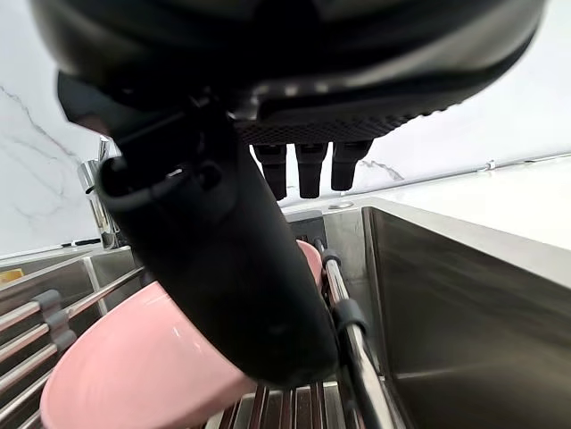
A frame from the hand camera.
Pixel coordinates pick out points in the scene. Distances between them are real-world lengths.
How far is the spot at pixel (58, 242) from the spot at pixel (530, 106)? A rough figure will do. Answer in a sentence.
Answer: distance from the spot at pixel (58, 242) to the spot at pixel (530, 106) is roughly 799 millimetres
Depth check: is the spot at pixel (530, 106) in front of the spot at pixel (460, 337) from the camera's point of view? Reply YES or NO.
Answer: NO
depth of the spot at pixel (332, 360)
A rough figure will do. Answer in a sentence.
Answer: The spot at pixel (332, 360) is at a depth of 64 millimetres.
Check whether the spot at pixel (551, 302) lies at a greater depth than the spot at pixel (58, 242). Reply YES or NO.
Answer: NO
